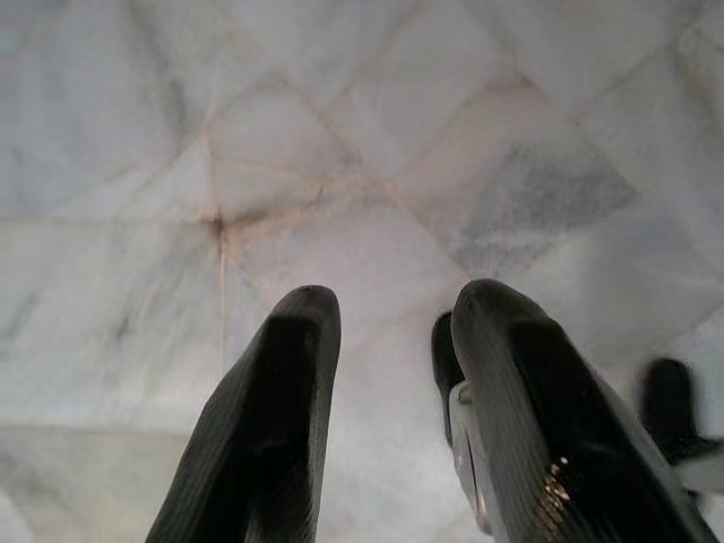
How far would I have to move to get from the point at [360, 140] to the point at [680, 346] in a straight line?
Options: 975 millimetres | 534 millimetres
534 millimetres
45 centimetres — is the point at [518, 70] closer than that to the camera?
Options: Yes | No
No
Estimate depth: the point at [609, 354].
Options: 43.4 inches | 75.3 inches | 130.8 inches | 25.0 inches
25.0 inches
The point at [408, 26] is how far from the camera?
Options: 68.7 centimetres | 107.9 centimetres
68.7 centimetres
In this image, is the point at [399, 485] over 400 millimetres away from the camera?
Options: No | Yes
Yes
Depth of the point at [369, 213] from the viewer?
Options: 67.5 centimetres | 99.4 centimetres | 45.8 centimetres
67.5 centimetres
